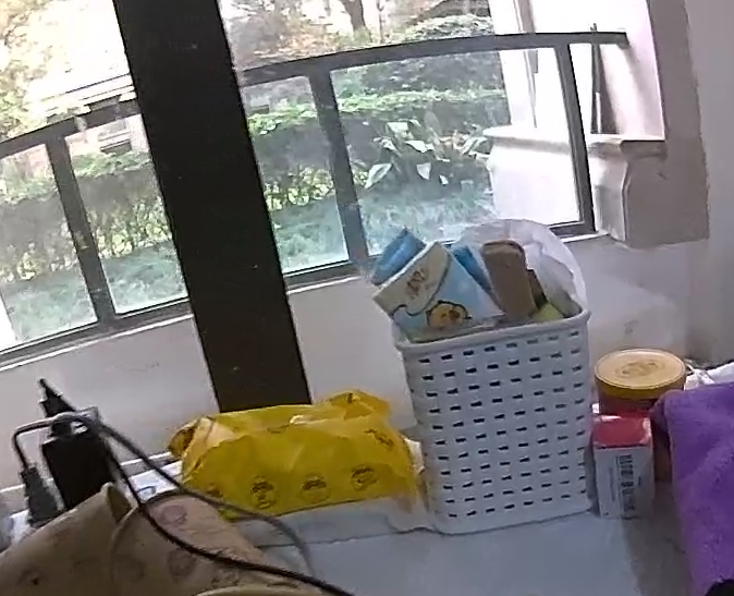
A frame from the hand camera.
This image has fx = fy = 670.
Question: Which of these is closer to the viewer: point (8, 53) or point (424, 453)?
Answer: Point (424, 453).

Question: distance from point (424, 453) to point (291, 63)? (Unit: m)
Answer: About 1.71 m.

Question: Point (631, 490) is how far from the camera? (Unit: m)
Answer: About 0.33 m.

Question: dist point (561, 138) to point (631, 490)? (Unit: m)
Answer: About 1.91 m.

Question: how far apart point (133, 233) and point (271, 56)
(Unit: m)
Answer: About 0.67 m.

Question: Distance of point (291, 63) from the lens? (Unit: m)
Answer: About 1.86 m.

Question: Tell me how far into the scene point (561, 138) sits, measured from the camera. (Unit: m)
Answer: About 2.07 m.

